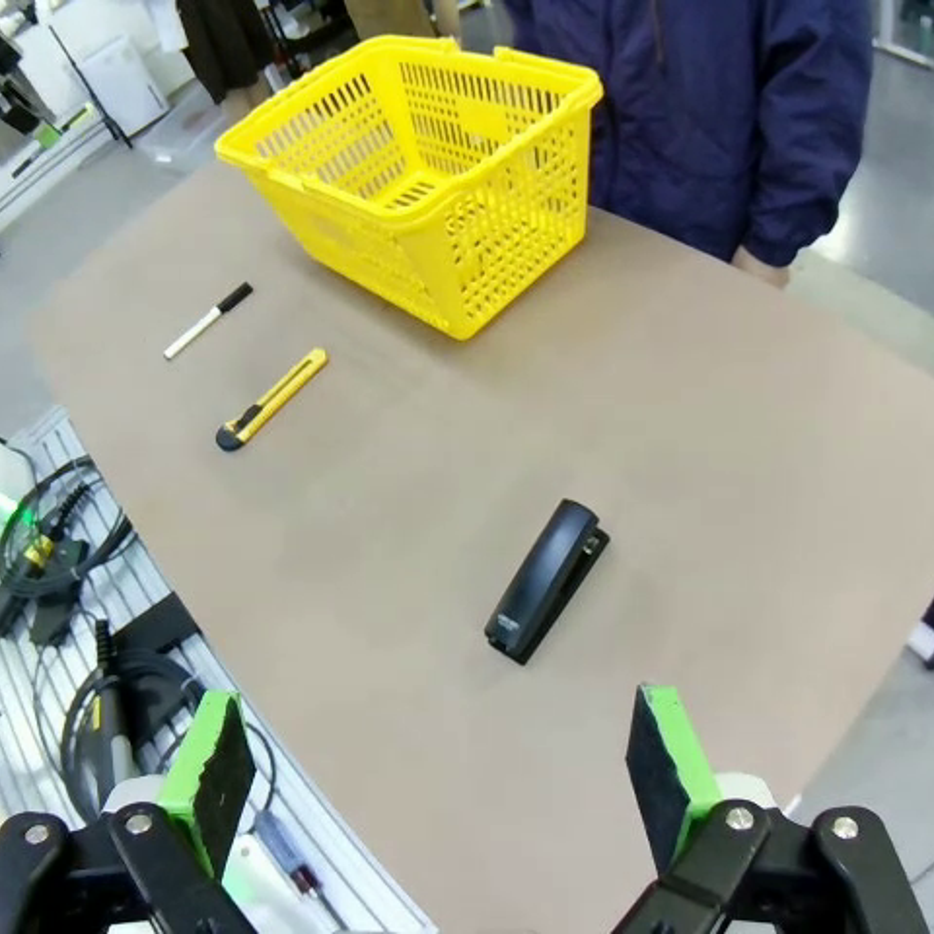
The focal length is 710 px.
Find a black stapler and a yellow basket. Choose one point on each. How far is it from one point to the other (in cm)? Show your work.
Black stapler: at (573, 539), depth ≈ 48.2 cm
Yellow basket: at (421, 164), depth ≈ 83.6 cm
Difference across the image ≈ 45.9 cm
Depth difference = 83.6 − 48.2 = 35.4 cm
Straight-line distance = √(difference across the image² + depth difference²) = √(45.9² + 35.4²) = 58.0 cm
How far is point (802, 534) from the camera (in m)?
0.48
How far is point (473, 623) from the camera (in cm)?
52.7
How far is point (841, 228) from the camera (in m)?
1.80
